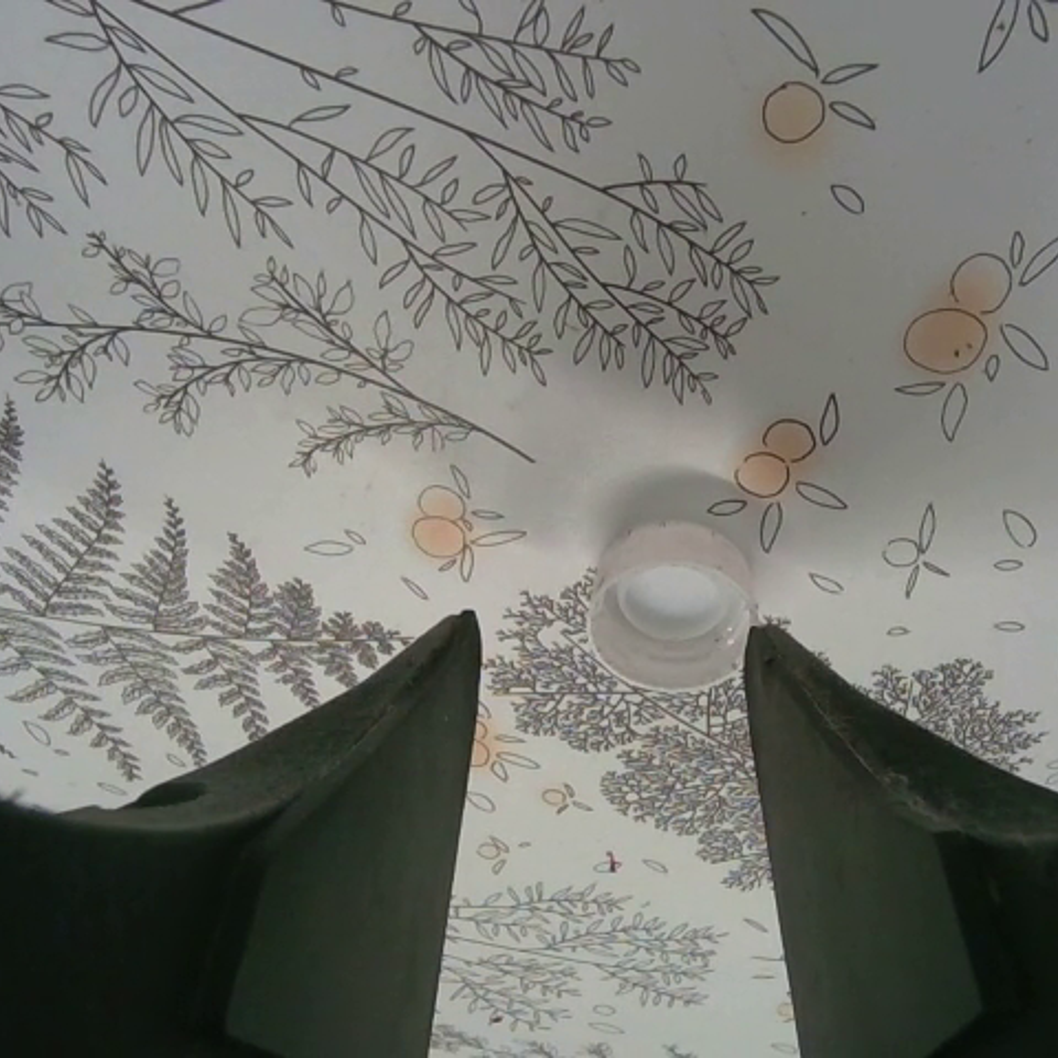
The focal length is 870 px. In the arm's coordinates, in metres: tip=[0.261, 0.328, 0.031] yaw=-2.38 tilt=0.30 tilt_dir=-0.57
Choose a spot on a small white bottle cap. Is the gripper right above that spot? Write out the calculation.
Small white bottle cap: pixel (673, 589)
Spot straight below the gripper: (619, 578)
Offset right in the picture ≈ 0.010 m
Offset up in the picture ≈ -0.004 m
Picture right, in the arm's axes = (cos(yaw), sin(yaw)) = (cos(-2.38), sin(-2.38)) = (-0.724, -0.690)
Picture up, in the arm's axes = (-sin(yaw), cos(yaw)) = (0.690, -0.724)
Move = offset right · picture right + offset up · picture up = 0.010 · (-0.724, -0.690) + (-0.004) · (0.690, -0.724) = (-0.010, -0.004) m
Goal = tip + move = (0.261, 0.328) + (-0.010, -0.004) = (0.251, 0.324) m
Distance to move = √((-0.010)² + (-0.004)²) = 0.011 m
Lined up (within 0.02 m)? 0.011 < 0.02, so yes
